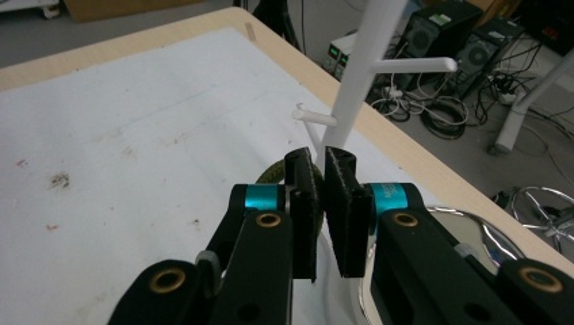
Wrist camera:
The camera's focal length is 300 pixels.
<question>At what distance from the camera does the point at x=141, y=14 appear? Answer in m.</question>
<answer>About 1.711m from the camera.</answer>
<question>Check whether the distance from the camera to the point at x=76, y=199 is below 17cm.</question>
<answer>no</answer>
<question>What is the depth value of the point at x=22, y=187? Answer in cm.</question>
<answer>Depth: 30.9cm.</answer>
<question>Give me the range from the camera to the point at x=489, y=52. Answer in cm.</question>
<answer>I'd say 130.7cm.</answer>
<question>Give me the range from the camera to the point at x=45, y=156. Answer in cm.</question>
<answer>The depth is 33.4cm.</answer>
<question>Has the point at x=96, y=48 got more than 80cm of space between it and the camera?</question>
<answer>no</answer>
